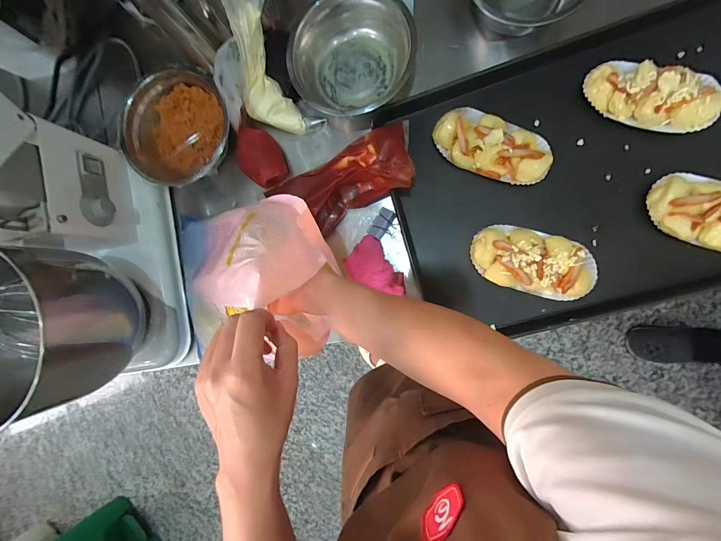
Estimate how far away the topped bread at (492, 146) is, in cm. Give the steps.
Edge pixels: (434, 127), (551, 167)
Real span: about 18.7 cm
Apparent span = sqrt((551 - 434)^2 + (167 - 127)^2) = 124 px
Focal length: about 320 px
Distance from the camera = focal length * real span / apparent span = 320 * 18.7 / 124 = 48.3 cm
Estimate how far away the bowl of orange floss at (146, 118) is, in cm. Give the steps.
Edge pixels: (175, 68), (175, 187)
Real span: about 21.0 cm
Apparent span = 187 - 68 = 119 px
Distance from the camera = focal length * real span / apparent span = 320 * 21.0 / 119 = 56.5 cm
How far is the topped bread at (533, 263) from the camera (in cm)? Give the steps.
Edge pixels: (470, 244), (597, 278)
Real span: about 19.3 cm
Apparent span = sqrt((597 - 470)^2 + (278 - 244)^2) = 131 px
Distance from the camera = focal length * real span / apparent span = 320 * 19.3 / 131 = 47.1 cm
